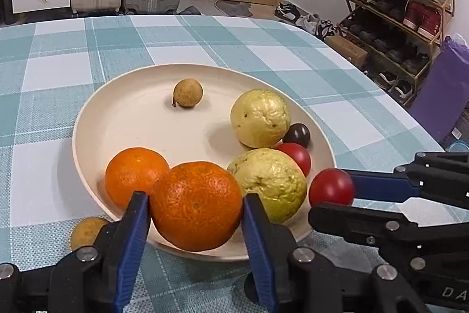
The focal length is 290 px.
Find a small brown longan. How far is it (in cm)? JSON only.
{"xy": [188, 93], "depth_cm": 27.9}
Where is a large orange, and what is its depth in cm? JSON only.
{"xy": [196, 204], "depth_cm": 11.3}
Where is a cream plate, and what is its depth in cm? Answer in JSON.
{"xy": [128, 123], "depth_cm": 25.7}
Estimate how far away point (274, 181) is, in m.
0.17
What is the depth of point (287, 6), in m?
2.42
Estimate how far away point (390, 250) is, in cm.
10.0
